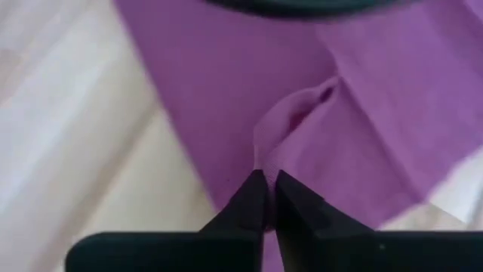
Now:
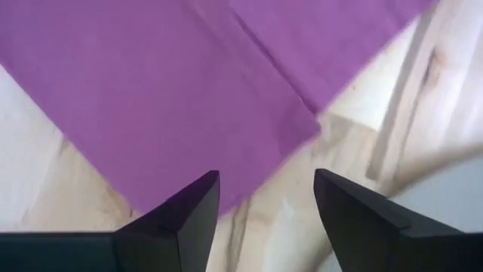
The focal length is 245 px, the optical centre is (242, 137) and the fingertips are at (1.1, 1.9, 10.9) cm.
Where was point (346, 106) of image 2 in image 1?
[439, 197]
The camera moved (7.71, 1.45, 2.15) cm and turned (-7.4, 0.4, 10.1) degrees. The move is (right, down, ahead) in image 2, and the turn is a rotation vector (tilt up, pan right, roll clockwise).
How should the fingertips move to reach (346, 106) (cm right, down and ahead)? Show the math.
In image 1: (439, 197)
Lens distortion: small
Without the rotation = (439, 197) rotated by (7.4, -0.4, -10.1) degrees = (438, 130)
Disparity in x = 438 - 346 = 92 px
Pixels from centre = 438 - 242 = 196 px
Depth = (focal length * move right - pixels from centre * move ahead) / disparity = (245 * 7.71 - 196 * 2.15) / 92 = (1888.95 - 421.4) / 92 = 1467.55 / 92 = 16.0 cm
Right of the camera = (x - centre x) * depth / focal length = (346 - 242) * 16.0 / 245 = 6.8 cm
Down from the camera = (y - centre y) * depth / focal length = (106 - 137) * 16.0 / 245 = -2.0 cm
From the fingertips = (right, down, depth) - fingertips = (6.8, -2.0, 16.0) - (1.1, 1.9, 10.9) = (5.7, -3.9, 5.1) cm
Between the fingers? no
